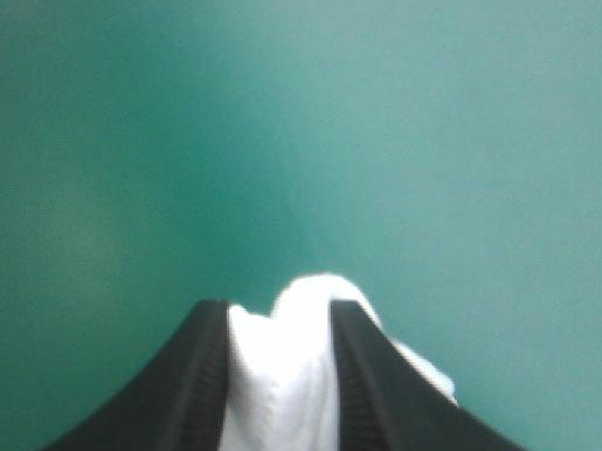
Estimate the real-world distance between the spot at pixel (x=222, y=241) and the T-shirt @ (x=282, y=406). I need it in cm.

13.7

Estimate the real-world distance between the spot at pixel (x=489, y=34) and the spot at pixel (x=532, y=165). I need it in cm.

6.1

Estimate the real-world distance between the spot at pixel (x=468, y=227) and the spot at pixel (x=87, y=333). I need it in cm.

16.6

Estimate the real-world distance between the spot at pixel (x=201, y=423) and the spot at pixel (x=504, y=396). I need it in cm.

15.2

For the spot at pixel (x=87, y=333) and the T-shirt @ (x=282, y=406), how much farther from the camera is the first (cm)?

13.3

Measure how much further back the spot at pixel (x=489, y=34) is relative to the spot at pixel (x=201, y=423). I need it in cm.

15.6

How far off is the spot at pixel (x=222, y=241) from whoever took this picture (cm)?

24.9

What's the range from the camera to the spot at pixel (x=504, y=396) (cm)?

21.3

